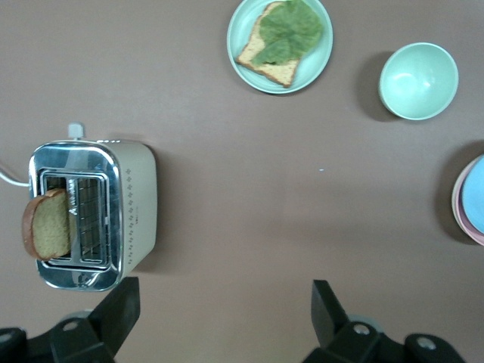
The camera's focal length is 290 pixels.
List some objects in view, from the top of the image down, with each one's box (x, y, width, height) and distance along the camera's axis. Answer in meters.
mint green plate: [227, 0, 107, 94]; 0.569 m
green lettuce leaf: [252, 0, 71, 66]; 0.549 m
bread slice: [235, 1, 65, 87]; 0.569 m
mint green bowl: [379, 42, 79, 78]; 0.561 m
silver toaster: [29, 137, 128, 154]; 0.460 m
pink bowl: [451, 157, 33, 89]; 0.573 m
bread slice: [22, 189, 48, 72]; 0.446 m

